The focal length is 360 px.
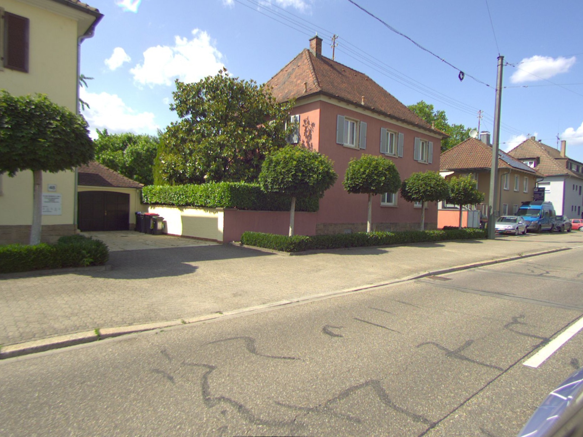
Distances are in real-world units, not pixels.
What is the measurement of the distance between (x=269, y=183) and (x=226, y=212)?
8.73 ft

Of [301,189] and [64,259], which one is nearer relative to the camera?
[64,259]

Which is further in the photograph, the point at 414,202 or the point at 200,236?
the point at 414,202

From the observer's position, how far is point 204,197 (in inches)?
584

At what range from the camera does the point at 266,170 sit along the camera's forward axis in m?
12.2

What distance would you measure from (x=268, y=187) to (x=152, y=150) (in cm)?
2023

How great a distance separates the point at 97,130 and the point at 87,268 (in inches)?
1037

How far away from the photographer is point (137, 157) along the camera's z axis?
1346 inches

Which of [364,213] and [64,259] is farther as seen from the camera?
[364,213]

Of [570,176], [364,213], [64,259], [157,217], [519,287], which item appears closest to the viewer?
[64,259]

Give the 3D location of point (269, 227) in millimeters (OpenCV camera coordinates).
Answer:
(-964, 373, 15384)

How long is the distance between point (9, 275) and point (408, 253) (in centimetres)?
1148

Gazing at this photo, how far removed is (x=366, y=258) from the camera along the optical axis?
445 inches

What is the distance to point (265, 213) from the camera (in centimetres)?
1520

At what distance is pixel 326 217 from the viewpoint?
58.9ft

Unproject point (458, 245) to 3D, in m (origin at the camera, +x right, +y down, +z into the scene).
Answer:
(7.51, 1.17, 16.76)

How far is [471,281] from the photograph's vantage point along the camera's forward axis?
8.74 metres

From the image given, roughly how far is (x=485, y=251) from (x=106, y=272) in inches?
541

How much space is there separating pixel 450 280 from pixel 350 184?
7.91 meters

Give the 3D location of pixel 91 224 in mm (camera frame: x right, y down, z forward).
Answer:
(-10625, 335, 18623)

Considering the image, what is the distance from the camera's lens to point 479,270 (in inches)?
421

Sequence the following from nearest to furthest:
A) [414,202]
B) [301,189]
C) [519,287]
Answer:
[519,287]
[301,189]
[414,202]

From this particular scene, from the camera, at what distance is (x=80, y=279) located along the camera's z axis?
662 cm
